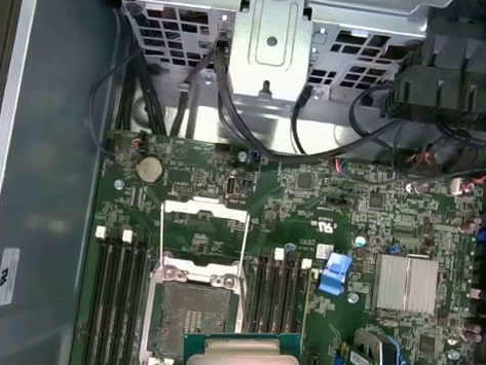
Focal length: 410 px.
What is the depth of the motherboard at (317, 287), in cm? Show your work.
Actual size ≈ 30.3 cm
Opposite edges: (83, 274), (470, 296)
Size in pixels = sqrt((470 - 83)^2 + (296 - 274)^2) = 388 px
Depth = focal length * actual size / size in pixels = 410 * 30.3 / 388 = 32.0 cm
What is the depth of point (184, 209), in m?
0.321
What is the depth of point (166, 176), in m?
0.326
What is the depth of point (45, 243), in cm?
24.8
